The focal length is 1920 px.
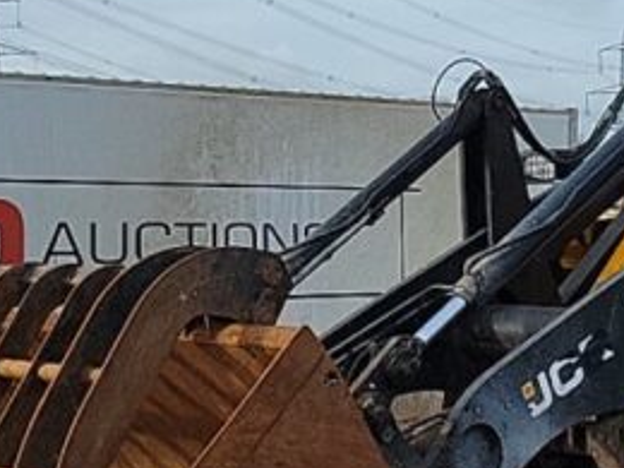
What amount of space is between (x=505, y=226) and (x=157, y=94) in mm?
7639

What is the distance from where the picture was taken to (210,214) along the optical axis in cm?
1540

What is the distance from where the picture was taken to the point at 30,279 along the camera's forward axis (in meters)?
5.94

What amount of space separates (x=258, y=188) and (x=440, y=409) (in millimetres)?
9546

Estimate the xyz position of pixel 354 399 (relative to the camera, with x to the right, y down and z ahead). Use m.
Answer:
(0.11, 0.45, 5.26)

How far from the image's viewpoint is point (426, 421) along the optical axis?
577 cm

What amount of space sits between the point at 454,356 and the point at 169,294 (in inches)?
70.6

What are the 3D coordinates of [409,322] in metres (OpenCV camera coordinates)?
(0.33, 0.30, 6.49)

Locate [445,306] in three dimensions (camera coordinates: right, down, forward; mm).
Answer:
(419, 226, 6048)

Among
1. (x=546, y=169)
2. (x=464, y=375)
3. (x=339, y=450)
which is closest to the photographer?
(x=339, y=450)

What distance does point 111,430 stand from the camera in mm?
5105

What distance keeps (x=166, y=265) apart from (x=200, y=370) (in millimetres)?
405

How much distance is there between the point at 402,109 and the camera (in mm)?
16631

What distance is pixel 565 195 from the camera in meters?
6.51

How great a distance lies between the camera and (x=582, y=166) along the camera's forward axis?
6655mm

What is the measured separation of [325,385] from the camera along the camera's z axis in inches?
201

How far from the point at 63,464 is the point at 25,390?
17.7 inches

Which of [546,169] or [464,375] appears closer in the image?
[464,375]

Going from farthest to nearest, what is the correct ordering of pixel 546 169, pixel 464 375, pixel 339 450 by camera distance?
1. pixel 546 169
2. pixel 464 375
3. pixel 339 450

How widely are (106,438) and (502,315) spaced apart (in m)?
2.12

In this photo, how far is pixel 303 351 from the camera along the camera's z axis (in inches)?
200
